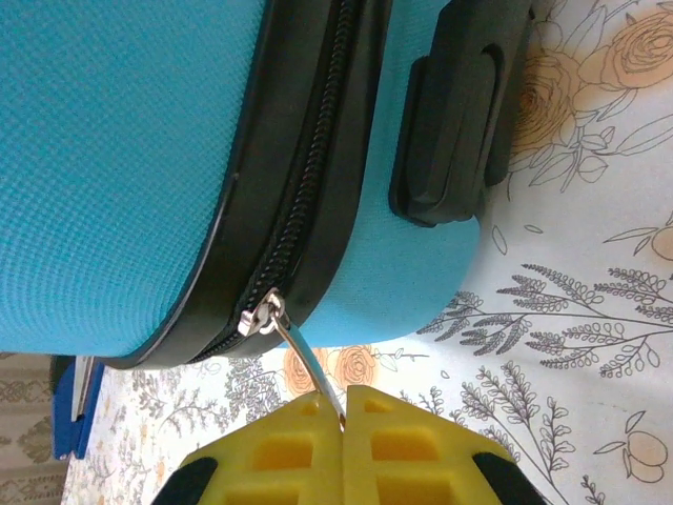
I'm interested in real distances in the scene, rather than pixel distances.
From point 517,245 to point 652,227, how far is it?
0.140 feet

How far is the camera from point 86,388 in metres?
0.53

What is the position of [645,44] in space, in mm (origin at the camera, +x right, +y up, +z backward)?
(103, 70, -138)

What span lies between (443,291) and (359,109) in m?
0.08

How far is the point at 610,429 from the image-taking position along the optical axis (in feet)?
0.40

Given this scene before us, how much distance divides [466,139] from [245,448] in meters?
0.09

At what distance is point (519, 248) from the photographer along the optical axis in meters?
0.16

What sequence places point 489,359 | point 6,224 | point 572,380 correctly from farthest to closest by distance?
point 489,359 → point 572,380 → point 6,224

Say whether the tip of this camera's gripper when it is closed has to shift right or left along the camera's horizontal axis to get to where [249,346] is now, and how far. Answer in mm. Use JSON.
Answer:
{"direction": "left", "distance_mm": 23}

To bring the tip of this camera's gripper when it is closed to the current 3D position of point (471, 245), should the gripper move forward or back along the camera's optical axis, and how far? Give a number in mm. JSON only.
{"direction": "forward", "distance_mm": 52}

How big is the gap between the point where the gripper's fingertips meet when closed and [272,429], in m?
0.03

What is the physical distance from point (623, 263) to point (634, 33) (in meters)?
0.08

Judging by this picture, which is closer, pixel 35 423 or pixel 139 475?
pixel 139 475

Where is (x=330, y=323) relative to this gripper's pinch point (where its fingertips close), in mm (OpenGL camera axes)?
(-4, 14, -30)

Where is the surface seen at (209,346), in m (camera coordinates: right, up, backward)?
(-0.031, -0.022, -0.097)

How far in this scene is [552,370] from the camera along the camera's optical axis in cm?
13.8

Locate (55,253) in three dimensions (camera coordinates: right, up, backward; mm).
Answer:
(-47, 0, -67)

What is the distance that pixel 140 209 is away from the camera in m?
0.07

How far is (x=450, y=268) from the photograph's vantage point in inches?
5.53

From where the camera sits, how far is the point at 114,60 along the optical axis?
61mm

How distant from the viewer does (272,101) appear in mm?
76

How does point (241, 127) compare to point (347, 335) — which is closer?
point (241, 127)

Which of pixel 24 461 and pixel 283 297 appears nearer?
pixel 283 297

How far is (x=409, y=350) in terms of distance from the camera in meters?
0.18

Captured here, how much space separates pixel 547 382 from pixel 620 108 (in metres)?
0.10

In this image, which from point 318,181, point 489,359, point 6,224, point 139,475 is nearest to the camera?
point 6,224
